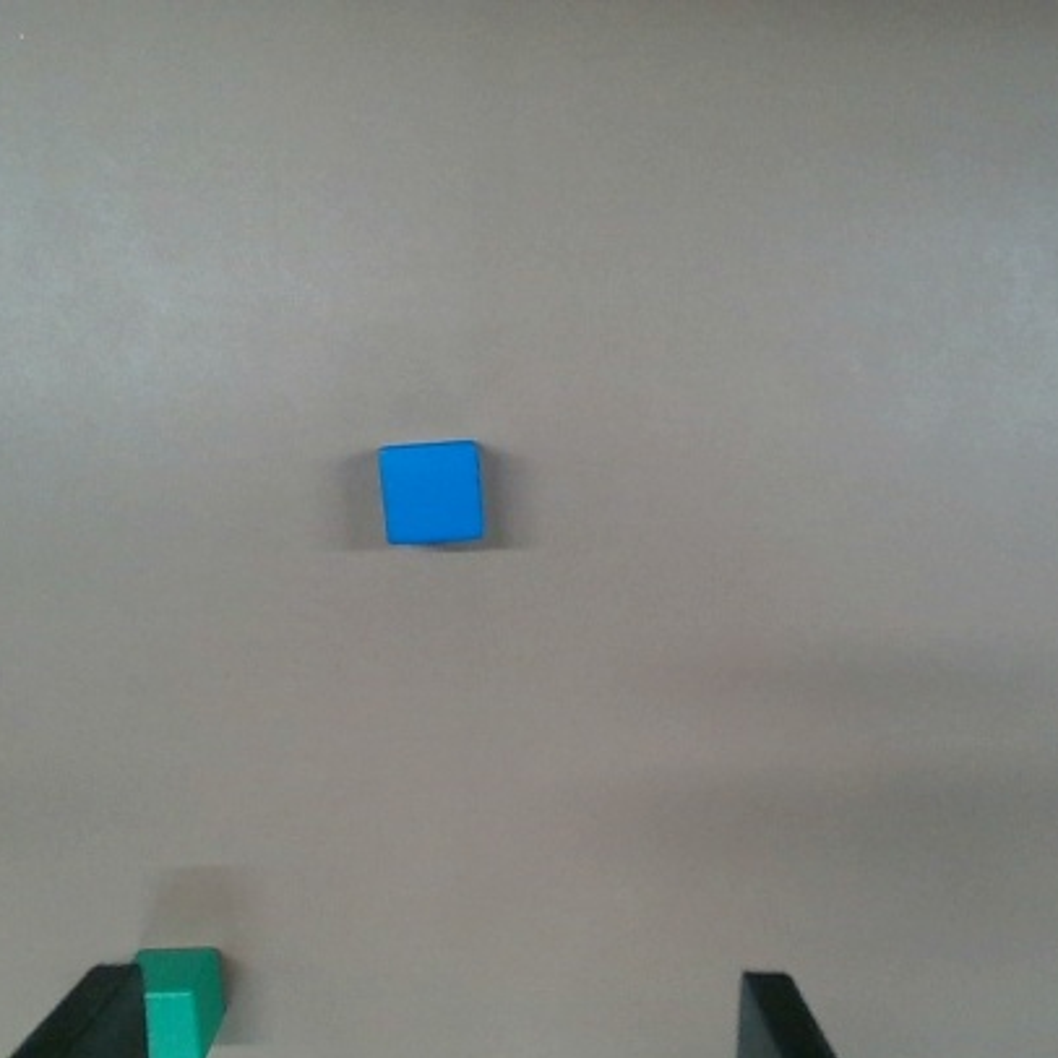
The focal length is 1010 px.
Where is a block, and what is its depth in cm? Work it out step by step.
Position in the image: (428, 480)
Endpoints: (428, 445), (436, 543)
Apparent size = √((436 - 428)² + (543 - 445)²) = 98 px
Real size ≈ 5.0 cm
Depth = focal length × real size / apparent size = 1010 × 5.0 / 98 = 51.5 cm
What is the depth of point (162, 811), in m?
0.596
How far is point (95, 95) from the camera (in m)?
0.517
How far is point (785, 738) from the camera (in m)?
0.596
